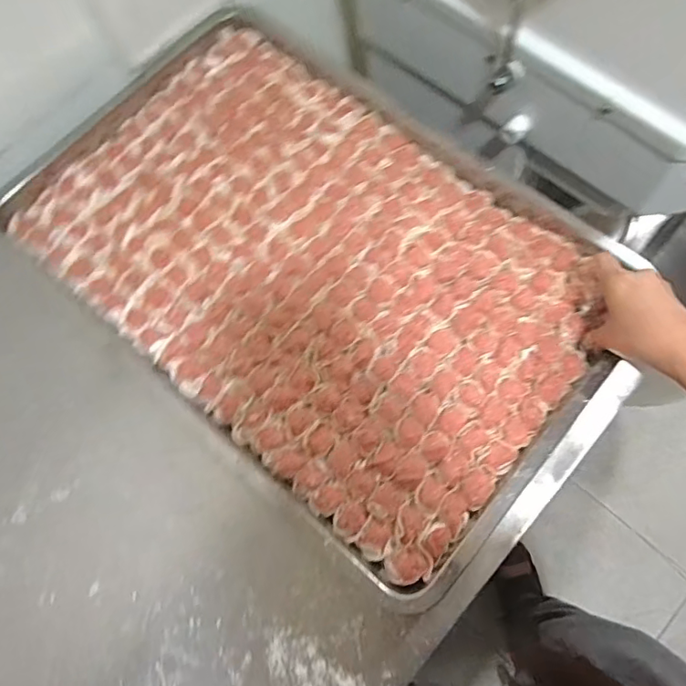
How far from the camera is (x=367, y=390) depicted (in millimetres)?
509

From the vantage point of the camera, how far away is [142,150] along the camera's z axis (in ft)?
2.052

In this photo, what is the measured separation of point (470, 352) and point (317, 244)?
19.0 cm

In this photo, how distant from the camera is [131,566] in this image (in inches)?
19.95

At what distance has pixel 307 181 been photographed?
596 millimetres

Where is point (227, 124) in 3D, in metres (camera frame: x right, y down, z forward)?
(-0.125, -0.239, 0.627)

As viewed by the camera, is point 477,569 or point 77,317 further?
point 77,317

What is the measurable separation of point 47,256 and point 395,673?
516mm

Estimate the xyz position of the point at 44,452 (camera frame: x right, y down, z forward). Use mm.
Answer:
(-283, 106, 547)

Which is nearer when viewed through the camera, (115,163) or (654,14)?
(654,14)

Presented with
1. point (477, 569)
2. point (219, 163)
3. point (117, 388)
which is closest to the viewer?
point (477, 569)

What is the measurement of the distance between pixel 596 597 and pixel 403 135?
1048 millimetres

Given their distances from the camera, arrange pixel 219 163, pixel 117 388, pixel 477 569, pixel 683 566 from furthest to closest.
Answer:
1. pixel 683 566
2. pixel 219 163
3. pixel 117 388
4. pixel 477 569

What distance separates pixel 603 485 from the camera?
49.06 inches

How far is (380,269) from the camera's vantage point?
0.553 meters

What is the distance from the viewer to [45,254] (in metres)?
0.587

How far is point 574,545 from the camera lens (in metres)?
1.180

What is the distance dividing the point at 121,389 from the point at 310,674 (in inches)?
12.14

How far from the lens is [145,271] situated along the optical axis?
1.891ft

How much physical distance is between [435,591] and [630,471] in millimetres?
978

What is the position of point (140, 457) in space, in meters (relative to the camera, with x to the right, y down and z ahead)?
(-0.187, 0.107, 0.528)

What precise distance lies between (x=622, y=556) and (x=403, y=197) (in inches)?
39.08

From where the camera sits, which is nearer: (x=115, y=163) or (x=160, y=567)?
(x=160, y=567)
